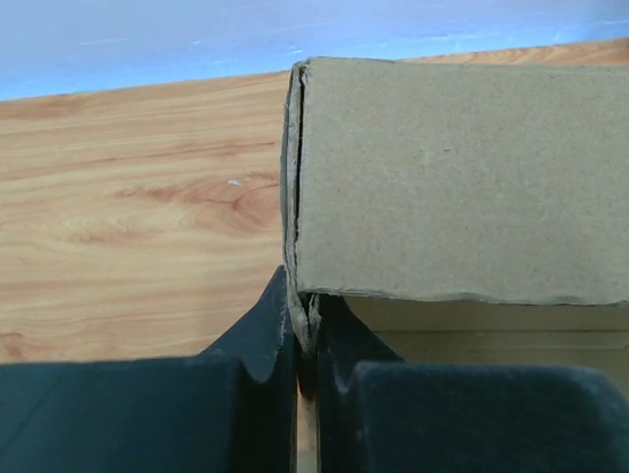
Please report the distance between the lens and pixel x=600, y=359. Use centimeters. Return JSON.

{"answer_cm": 23.2}

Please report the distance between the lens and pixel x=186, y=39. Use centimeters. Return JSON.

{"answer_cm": 39.5}

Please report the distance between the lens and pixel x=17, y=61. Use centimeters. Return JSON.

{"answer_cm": 38.8}

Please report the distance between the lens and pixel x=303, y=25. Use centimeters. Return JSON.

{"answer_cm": 39.9}

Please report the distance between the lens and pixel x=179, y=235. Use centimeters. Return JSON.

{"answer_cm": 30.2}

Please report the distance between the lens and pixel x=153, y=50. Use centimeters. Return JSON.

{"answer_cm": 39.8}

